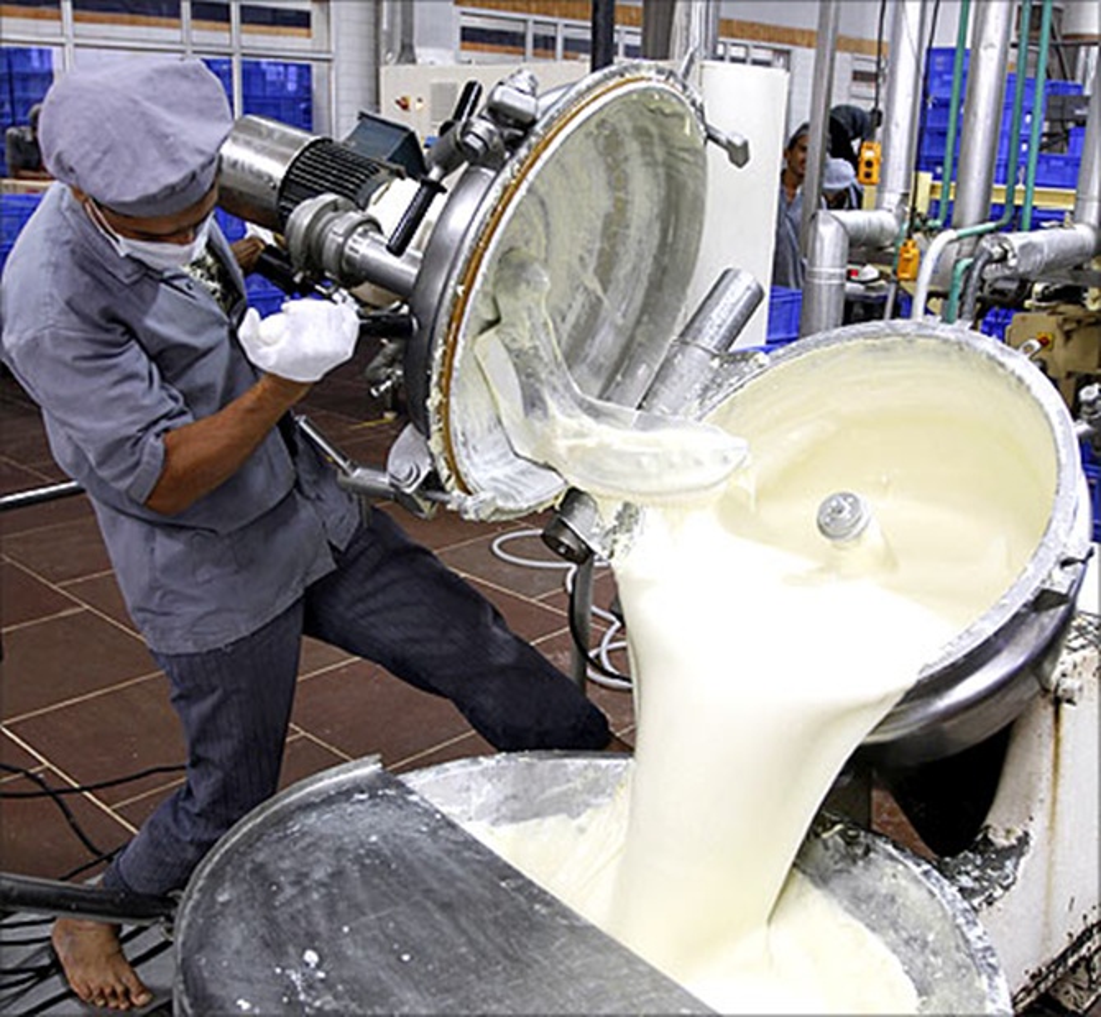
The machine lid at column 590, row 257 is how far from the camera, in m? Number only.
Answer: 2.77
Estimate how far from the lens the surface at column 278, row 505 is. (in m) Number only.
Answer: 3.00
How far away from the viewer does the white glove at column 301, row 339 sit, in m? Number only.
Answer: 2.60
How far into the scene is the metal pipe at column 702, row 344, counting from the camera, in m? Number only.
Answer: 2.76
